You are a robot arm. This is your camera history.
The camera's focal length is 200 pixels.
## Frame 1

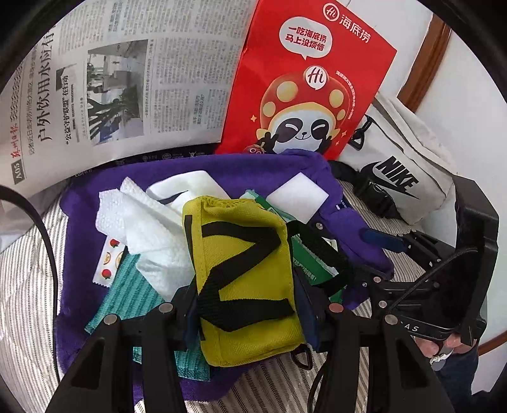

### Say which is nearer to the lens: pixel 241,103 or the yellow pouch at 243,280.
yellow pouch at 243,280

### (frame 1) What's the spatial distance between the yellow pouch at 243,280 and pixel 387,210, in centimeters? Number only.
32.8

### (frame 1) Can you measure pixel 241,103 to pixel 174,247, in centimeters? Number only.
17.1

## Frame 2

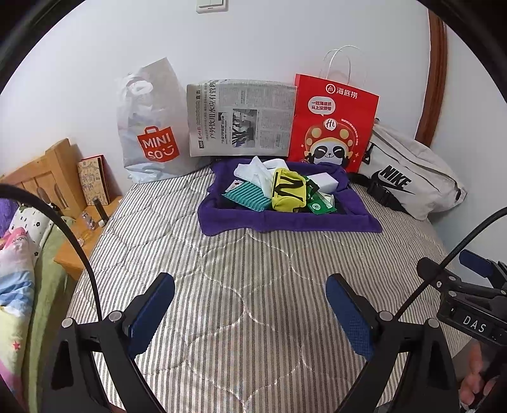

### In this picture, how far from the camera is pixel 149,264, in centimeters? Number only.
30.4

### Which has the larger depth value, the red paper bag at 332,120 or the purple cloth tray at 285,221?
red paper bag

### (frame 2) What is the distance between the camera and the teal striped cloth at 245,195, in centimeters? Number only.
38.2

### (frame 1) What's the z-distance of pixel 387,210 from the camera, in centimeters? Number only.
29.8

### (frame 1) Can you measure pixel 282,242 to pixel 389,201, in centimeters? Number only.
29.4

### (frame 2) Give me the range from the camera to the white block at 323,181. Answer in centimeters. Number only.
44.9

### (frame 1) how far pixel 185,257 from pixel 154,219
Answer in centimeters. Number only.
3.9

